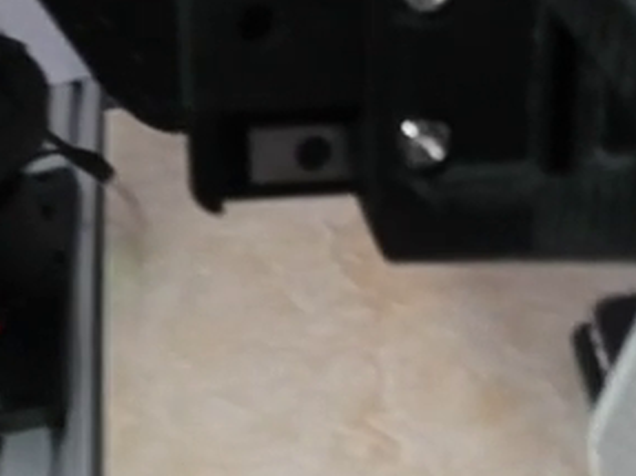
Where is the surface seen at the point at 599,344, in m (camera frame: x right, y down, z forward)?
(0.116, 0.045, 0.460)

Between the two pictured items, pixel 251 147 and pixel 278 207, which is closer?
pixel 251 147

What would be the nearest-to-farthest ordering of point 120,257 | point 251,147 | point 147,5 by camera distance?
point 251,147 < point 147,5 < point 120,257

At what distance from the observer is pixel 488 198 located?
5.55 inches

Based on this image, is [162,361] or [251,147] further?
[162,361]

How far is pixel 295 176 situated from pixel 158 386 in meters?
0.35

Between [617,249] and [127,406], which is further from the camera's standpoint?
[127,406]

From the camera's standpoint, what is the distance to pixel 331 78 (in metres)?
0.16

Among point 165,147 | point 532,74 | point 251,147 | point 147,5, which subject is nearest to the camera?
point 532,74

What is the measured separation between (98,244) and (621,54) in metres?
0.53

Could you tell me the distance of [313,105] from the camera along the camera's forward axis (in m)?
0.17

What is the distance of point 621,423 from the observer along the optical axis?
12.6 cm

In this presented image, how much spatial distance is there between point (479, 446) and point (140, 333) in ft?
0.59

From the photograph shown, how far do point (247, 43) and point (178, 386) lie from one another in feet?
1.21

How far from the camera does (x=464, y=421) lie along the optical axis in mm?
465

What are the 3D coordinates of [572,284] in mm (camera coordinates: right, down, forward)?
(118, 22, 516)

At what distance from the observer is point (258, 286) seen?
0.56 metres

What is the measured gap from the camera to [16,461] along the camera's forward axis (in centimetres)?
49.1

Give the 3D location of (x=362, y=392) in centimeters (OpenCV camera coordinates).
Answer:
(1.9, 6.7, 48.8)

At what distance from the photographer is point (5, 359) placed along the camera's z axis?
528 millimetres

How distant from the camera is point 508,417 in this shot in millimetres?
462

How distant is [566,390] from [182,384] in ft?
0.56

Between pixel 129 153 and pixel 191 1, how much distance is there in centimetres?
52.5
